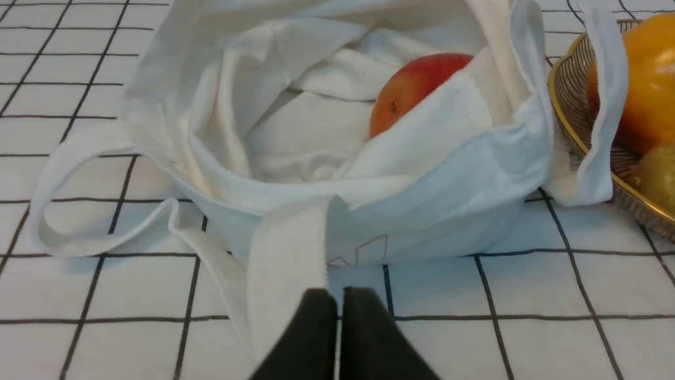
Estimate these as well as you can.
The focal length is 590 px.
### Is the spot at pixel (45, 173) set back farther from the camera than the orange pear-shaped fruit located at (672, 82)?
nope

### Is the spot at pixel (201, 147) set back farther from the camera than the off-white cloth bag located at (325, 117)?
nope

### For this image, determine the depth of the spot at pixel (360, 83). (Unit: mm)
It's about 364 millimetres away.

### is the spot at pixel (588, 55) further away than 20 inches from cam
nope

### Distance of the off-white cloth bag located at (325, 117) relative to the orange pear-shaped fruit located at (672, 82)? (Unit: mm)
About 193 millimetres apart.

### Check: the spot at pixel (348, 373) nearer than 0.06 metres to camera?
nope

